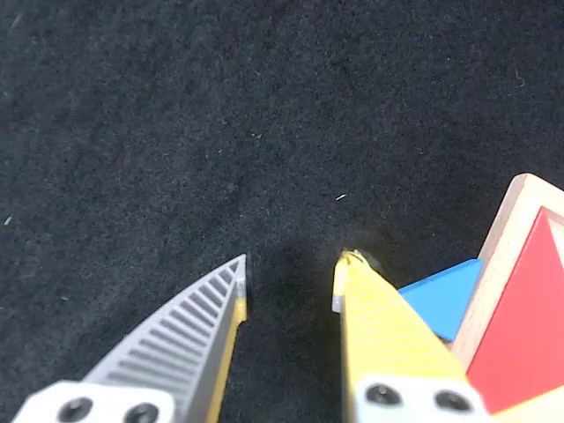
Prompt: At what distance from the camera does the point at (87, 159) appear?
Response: 14.8 centimetres or so.

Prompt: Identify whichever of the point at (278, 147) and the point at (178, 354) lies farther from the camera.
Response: Probably the point at (278, 147).

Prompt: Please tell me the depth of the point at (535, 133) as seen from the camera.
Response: Roughly 16.8 centimetres from the viewpoint.

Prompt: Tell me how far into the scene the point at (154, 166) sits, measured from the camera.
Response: Its depth is about 15.0 centimetres.

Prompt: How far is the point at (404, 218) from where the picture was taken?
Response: Its depth is about 16.0 centimetres.

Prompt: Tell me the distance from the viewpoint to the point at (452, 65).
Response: Roughly 16.6 centimetres from the viewpoint.

